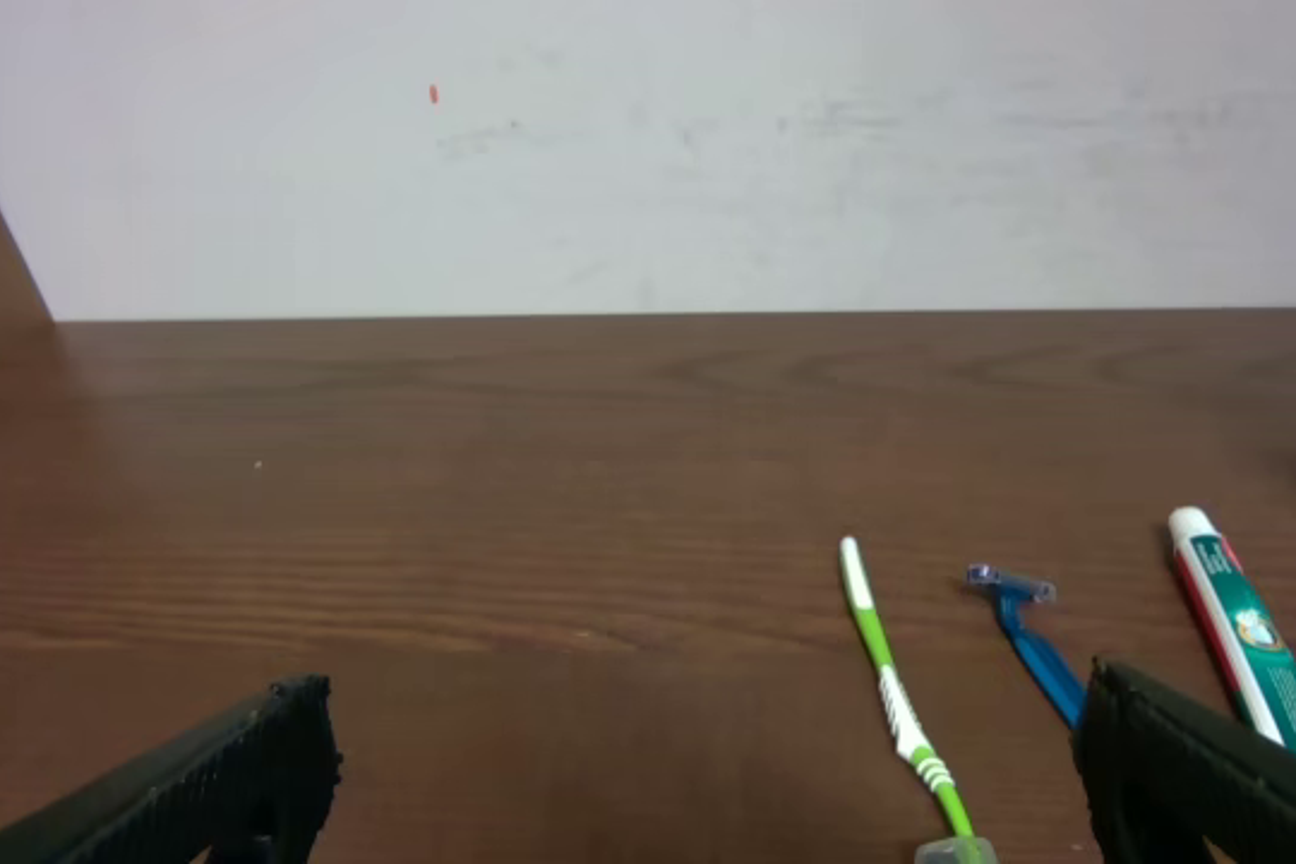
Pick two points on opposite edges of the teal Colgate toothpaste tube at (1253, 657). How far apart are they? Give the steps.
Physical span ~ 2.6 cm
Opposite edges: (1224, 675), (1282, 641)
Apparent span = sqrt((1282 - 1224)**2 + (675 - 641)**2) = 67 px
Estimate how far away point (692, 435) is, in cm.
46.5
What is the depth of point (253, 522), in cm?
40.5
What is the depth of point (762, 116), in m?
0.54
